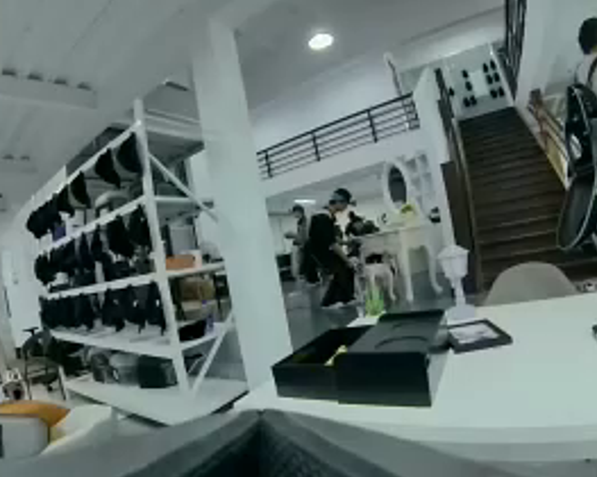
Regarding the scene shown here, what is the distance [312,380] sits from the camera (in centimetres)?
53.4

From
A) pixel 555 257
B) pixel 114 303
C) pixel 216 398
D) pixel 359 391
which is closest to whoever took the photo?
pixel 359 391

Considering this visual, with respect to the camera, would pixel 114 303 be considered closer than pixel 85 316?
Yes

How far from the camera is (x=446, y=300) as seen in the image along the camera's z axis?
323.6 centimetres

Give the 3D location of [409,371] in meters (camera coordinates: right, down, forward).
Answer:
(0.157, 0.183, 0.454)

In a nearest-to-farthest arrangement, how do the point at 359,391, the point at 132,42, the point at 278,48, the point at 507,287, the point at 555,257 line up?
the point at 359,391 → the point at 507,287 → the point at 132,42 → the point at 555,257 → the point at 278,48

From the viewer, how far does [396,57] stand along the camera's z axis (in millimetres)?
7887

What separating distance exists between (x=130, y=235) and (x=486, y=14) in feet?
28.175

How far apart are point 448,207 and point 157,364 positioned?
3.005 metres

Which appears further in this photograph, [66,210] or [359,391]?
[66,210]

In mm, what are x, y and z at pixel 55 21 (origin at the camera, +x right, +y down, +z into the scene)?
(-1724, -1603, 1895)

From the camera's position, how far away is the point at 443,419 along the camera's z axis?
1.341 feet

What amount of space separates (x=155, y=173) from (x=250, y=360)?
1338 millimetres

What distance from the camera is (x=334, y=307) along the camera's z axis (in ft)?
13.035

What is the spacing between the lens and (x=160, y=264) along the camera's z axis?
5.712ft

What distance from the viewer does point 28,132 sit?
10.699 ft

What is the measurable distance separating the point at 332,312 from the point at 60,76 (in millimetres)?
3638

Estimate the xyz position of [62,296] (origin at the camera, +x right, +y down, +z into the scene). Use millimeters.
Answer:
(-1944, 480, 2432)

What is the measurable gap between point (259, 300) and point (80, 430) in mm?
1289

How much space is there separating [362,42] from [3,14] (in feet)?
23.251

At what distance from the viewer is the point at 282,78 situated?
25.587ft

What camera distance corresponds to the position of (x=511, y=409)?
387mm

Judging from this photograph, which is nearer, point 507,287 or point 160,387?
point 507,287
